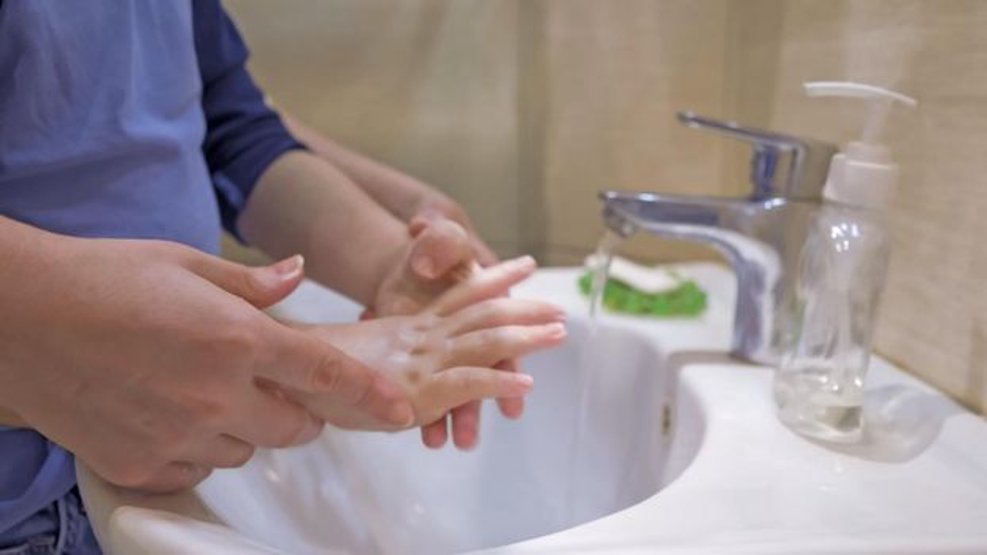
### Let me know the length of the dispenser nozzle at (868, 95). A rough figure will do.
50 mm

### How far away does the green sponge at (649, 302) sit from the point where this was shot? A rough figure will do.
770 mm

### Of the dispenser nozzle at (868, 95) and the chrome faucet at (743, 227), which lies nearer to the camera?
the dispenser nozzle

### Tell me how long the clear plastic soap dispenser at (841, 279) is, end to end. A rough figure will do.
173 mm

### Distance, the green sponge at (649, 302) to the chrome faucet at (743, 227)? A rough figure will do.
130 mm

